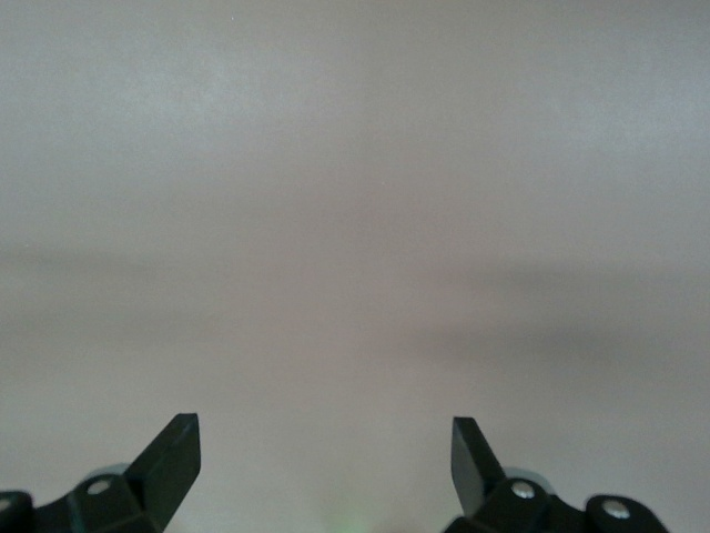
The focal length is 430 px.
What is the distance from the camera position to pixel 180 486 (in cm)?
13.4

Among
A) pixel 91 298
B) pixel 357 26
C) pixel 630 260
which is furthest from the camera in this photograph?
pixel 91 298

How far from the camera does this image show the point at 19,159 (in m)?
0.504

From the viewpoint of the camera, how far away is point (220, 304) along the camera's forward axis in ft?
1.777

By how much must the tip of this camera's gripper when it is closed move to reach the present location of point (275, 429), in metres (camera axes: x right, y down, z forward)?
(-0.101, 0.159, 0.418)

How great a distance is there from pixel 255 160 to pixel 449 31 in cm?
25.5

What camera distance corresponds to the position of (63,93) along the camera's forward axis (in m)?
0.485

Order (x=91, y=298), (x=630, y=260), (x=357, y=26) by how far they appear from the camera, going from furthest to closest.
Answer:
(x=91, y=298)
(x=630, y=260)
(x=357, y=26)

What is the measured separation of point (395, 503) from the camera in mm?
603

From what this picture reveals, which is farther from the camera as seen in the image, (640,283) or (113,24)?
(640,283)

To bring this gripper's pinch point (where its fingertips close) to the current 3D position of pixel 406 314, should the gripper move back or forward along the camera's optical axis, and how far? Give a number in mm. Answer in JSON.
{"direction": "forward", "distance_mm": 373}

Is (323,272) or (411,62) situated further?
(323,272)

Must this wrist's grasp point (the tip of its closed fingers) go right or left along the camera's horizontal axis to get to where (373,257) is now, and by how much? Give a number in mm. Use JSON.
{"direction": "right", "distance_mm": 29}

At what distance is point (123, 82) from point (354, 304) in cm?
36.8

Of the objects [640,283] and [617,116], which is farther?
[640,283]

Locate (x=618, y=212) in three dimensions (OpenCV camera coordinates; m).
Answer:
(0.304, -0.065, 0.497)

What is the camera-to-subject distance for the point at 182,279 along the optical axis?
1.755 feet

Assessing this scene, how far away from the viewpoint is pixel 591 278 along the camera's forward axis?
1.697ft

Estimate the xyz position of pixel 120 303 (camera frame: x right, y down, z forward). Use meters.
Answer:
(-0.303, 0.045, 0.545)

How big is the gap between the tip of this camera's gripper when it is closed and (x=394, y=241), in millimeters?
367

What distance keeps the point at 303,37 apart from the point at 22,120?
0.340m

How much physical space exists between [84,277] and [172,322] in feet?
0.402

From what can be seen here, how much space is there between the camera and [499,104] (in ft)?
1.552

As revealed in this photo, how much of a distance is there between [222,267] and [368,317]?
0.629 feet

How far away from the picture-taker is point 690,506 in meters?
0.588

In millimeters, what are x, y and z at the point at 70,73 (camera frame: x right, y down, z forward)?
(-324, -219, 479)

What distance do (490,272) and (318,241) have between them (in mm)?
211
